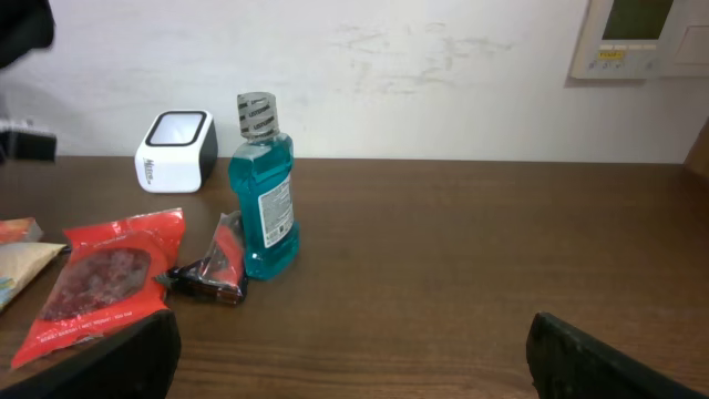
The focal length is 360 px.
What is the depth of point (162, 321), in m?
0.087
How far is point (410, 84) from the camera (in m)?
0.568
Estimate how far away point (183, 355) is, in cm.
28.4
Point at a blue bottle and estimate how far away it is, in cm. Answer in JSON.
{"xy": [261, 160], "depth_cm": 30.2}
